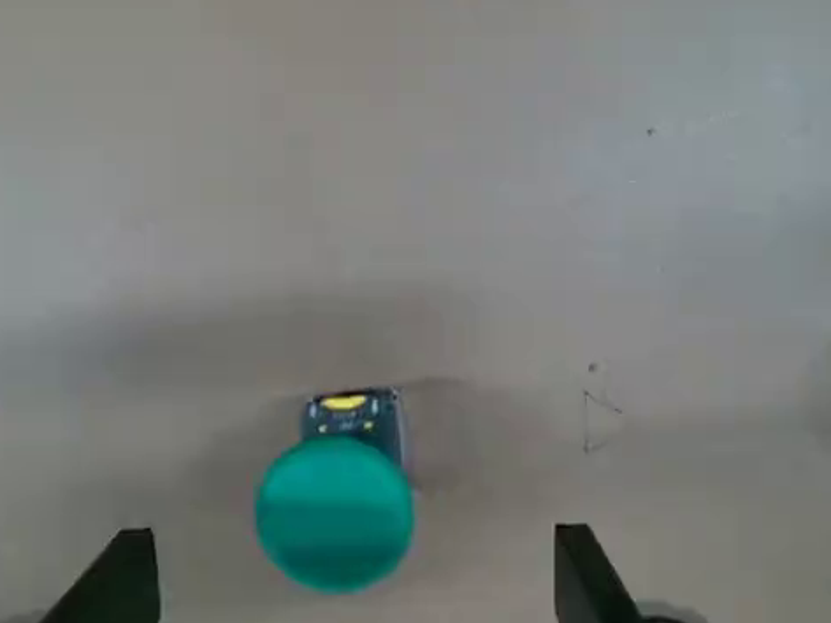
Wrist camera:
**Question:** whats the distance gripper tips -> the green button seen at x=334, y=511
I need it in centimetres. Format: JSON
**Answer:** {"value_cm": 1.2}

